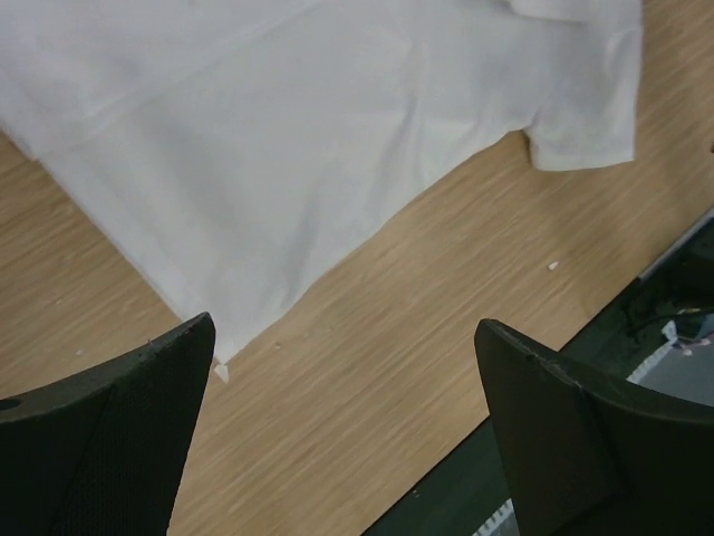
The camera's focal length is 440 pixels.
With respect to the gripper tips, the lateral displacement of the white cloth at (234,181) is 9cm left.
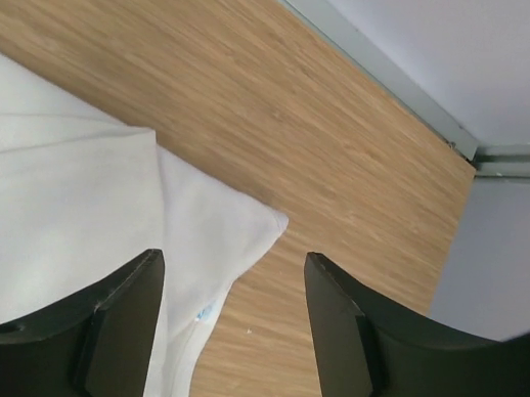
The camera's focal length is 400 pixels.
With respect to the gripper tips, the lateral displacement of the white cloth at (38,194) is 10cm left.
